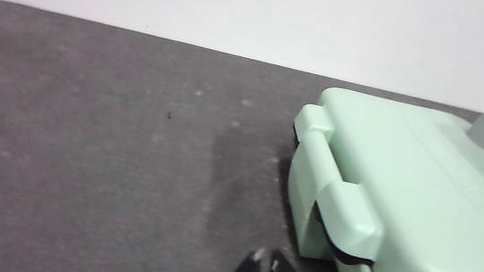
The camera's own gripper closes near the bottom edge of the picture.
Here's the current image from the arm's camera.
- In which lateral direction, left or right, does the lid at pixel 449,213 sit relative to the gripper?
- right
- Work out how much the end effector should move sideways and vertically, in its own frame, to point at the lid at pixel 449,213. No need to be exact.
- 11 cm right, 4 cm down
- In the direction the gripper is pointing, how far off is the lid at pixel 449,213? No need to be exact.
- 12 cm
